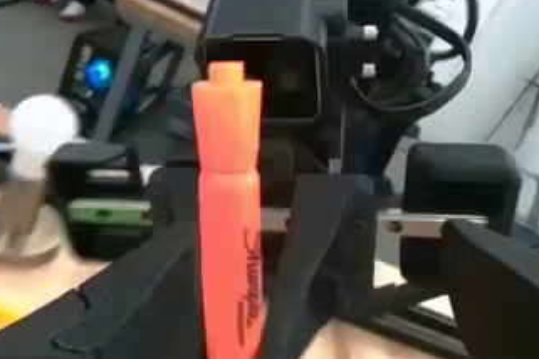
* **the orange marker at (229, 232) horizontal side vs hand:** left
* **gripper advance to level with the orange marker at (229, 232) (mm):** 32
